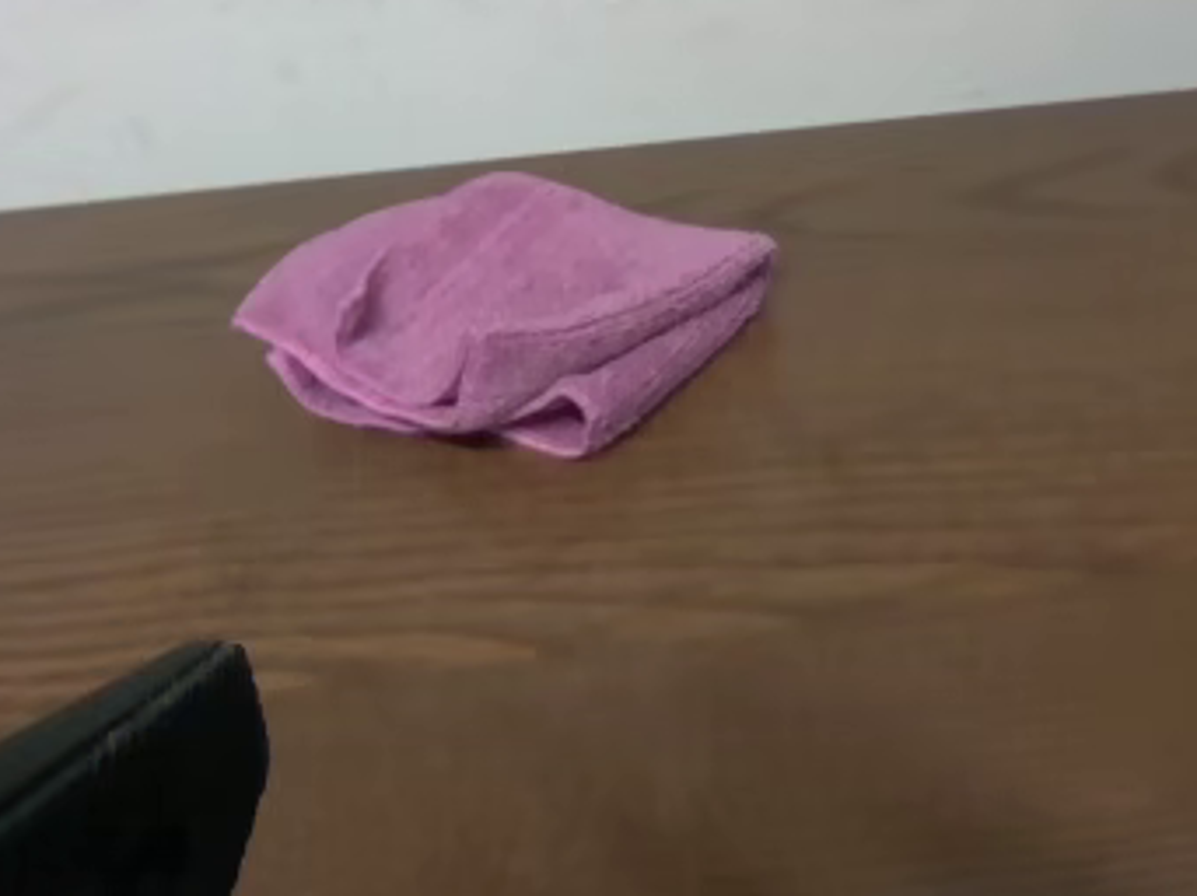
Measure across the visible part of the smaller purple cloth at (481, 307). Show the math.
True size ≈ 17.8 cm
Opposite edges: (272, 272), (720, 347)
Size in the image = √((720 − 272)² + (347 − 272)²) = 454 px
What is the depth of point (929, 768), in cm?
28.4
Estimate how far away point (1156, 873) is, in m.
0.257
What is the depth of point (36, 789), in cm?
6.8
